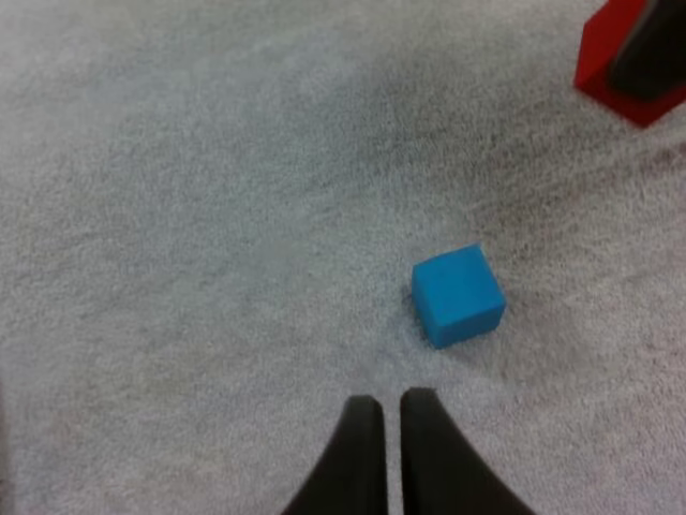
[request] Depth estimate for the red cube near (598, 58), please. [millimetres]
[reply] Approx. 239 millimetres.
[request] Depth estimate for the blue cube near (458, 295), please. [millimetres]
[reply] Approx. 324 millimetres.
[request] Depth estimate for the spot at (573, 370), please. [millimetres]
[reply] Approx. 344 millimetres.
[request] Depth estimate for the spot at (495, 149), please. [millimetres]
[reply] Approx. 406 millimetres.
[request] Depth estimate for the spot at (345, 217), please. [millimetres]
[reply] Approx. 401 millimetres.
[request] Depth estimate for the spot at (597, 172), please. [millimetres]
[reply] Approx. 390 millimetres.
